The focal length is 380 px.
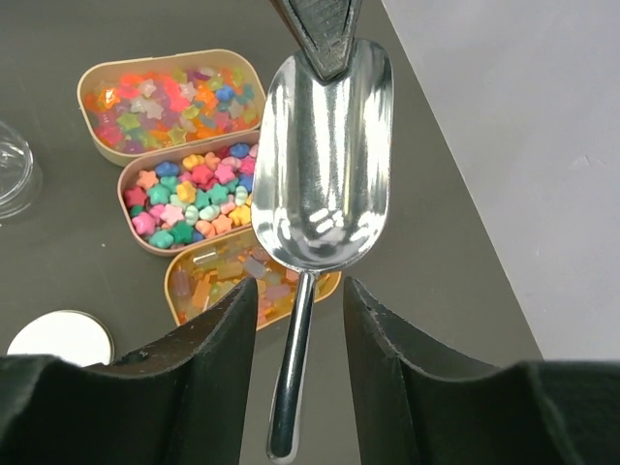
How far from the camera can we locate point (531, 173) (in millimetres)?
519

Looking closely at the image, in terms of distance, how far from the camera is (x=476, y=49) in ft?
1.706

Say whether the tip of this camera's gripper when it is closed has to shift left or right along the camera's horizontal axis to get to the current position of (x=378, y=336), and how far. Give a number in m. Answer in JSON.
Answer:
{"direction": "right", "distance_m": 0.020}

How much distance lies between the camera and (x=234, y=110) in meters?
0.445

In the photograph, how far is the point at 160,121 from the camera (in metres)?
0.406

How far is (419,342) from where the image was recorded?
0.086 metres

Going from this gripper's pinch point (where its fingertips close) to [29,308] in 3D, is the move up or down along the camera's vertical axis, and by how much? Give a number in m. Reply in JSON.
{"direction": "down", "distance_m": 0.047}

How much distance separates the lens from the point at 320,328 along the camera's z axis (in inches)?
18.03

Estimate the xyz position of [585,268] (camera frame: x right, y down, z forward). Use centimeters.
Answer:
(36.9, 4.4, 50.3)

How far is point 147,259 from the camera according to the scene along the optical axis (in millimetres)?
395

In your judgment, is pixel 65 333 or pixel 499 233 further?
pixel 499 233

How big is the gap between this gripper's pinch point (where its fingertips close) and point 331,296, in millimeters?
329

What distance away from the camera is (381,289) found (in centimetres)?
50.5

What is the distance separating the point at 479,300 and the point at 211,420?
57.0 centimetres

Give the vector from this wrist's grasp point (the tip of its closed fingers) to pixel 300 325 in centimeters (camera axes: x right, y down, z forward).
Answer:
(0.0, 1.2, -1.2)

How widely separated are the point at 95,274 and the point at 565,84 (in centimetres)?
56.7

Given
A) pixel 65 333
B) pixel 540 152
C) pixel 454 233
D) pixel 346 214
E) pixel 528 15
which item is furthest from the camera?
pixel 454 233

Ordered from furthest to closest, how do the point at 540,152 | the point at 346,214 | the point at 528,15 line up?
1. the point at 540,152
2. the point at 528,15
3. the point at 346,214

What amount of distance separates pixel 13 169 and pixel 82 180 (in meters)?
0.061

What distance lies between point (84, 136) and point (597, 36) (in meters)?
0.559

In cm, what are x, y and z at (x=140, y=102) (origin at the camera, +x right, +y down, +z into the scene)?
(-18.1, -14.3, 40.3)

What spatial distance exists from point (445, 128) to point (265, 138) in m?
0.520

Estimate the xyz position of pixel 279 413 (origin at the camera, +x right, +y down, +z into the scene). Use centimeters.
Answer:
(-1.0, 5.9, 12.6)

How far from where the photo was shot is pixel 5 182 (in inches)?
13.06

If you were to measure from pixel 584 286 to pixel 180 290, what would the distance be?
0.522m

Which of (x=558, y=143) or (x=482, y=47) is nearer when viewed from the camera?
(x=558, y=143)

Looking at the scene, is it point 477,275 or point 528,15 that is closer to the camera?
point 528,15
